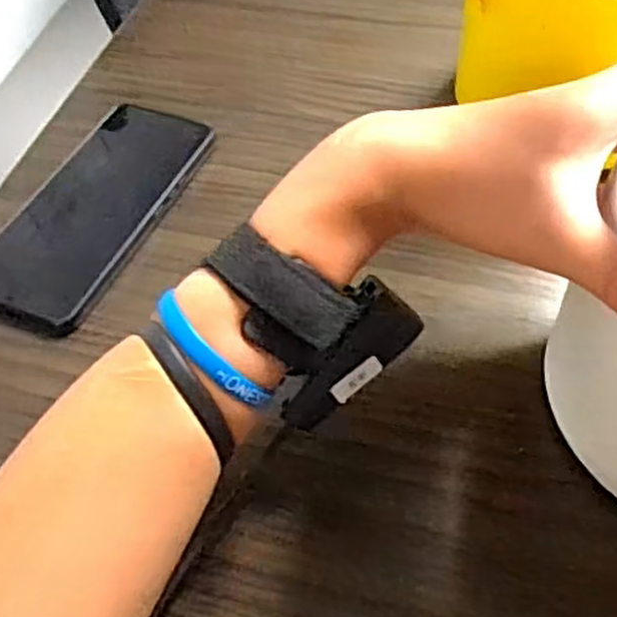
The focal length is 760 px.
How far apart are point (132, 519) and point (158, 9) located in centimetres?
44.8

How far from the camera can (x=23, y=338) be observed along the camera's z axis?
1.414ft

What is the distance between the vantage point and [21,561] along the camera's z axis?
26.5 centimetres

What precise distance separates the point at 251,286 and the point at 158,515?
85 mm

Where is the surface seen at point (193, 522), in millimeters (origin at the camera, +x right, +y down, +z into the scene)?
(-42, 79, 301)

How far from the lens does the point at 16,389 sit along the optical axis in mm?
411

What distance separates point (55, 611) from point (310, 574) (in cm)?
11.9

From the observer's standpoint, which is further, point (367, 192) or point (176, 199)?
point (176, 199)

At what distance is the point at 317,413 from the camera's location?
0.336 metres

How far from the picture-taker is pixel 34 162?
508 millimetres

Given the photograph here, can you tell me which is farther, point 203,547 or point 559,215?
point 203,547

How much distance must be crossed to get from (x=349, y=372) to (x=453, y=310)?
4.28 inches

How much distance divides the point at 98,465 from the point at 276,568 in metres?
0.117

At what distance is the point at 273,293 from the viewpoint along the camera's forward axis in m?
0.278

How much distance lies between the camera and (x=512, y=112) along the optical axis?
0.916ft

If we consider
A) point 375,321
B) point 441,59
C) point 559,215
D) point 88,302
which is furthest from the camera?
point 441,59

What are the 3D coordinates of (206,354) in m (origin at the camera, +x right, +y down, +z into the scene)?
(-0.036, 0.016, 0.282)

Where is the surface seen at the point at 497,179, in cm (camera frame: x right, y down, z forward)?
(6.9, -4.7, 27.2)

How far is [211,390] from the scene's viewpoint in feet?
0.932

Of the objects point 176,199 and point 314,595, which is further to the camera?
point 176,199

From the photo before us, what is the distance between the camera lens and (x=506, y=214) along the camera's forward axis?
0.884 feet

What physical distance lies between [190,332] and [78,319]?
170 mm

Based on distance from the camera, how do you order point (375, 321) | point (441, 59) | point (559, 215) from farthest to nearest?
point (441, 59) > point (375, 321) > point (559, 215)
